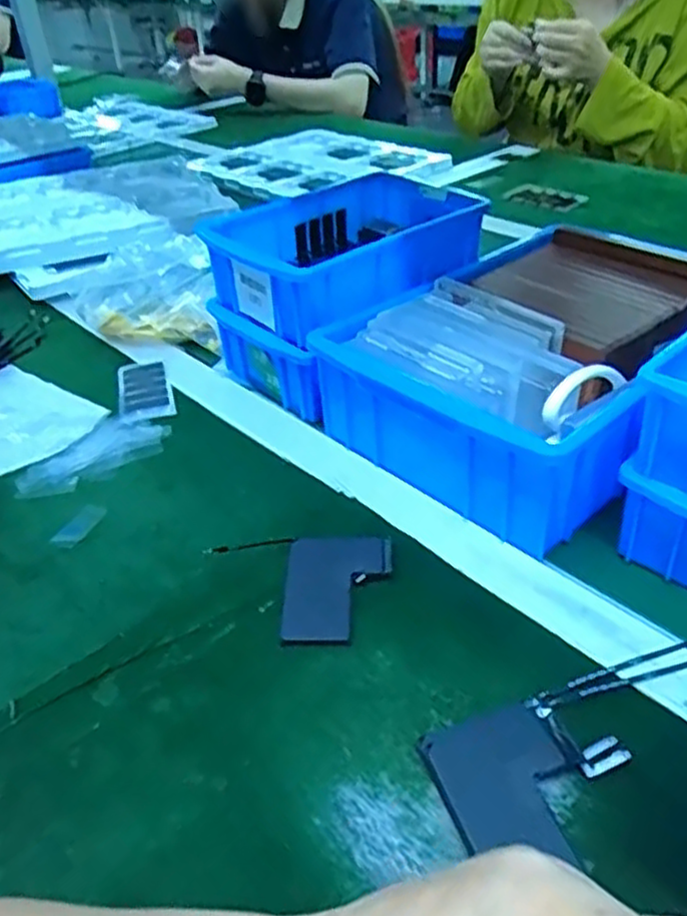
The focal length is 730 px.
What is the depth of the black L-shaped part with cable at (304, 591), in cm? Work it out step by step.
Edge pixels: (208, 553), (392, 553)
Real size ≈ 10.3 cm
Size in the image = 392 - 208 = 184 px
Distance from the camera = focal length × real size / size in the image = 730 × 10.3 / 184 = 40.9 cm
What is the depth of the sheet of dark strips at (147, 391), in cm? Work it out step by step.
Edge pixels: (118, 391), (173, 391)
Real size ≈ 4.5 cm
Size in the image = 173 - 118 = 55 px
Distance from the camera = focal length × real size / size in the image = 730 × 4.5 / 55 = 59.7 cm
